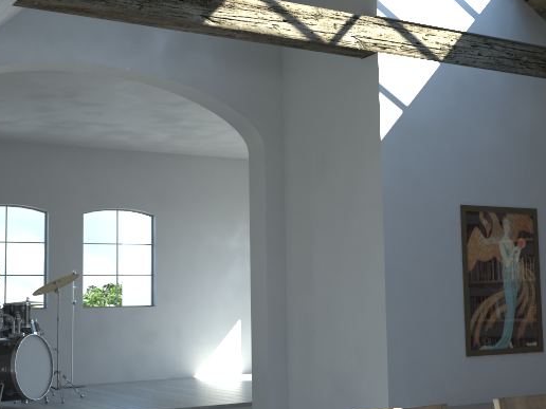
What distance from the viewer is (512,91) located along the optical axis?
22.4ft

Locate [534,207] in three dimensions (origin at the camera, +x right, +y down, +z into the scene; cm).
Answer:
(193, 2, 684)

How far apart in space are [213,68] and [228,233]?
232 inches

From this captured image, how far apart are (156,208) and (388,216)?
6.55m

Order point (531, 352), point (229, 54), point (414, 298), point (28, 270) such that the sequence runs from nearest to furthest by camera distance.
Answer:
point (414, 298) < point (531, 352) < point (229, 54) < point (28, 270)

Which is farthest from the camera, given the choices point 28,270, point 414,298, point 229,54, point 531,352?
point 28,270

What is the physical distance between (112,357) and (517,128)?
6736 mm

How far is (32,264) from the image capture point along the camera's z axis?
455 inches

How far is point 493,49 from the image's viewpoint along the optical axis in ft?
22.4

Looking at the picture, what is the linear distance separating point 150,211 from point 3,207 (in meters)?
1.83

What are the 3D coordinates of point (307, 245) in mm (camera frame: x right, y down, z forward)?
(256, 305, 6942)

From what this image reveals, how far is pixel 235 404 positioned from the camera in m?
8.86

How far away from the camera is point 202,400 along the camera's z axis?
926 cm

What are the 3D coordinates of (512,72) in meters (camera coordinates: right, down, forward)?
(1.78, -0.98, 6.89)

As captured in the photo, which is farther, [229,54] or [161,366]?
[161,366]

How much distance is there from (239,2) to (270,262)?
7.14 ft

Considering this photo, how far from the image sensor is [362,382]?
6.27 m

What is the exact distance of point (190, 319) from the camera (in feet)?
40.7

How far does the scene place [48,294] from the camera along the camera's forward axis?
1150cm

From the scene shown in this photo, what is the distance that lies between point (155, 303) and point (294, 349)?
17.8 ft

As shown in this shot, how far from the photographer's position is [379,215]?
6.17 metres

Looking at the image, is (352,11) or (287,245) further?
(287,245)

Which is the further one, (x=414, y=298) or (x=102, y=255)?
(x=102, y=255)
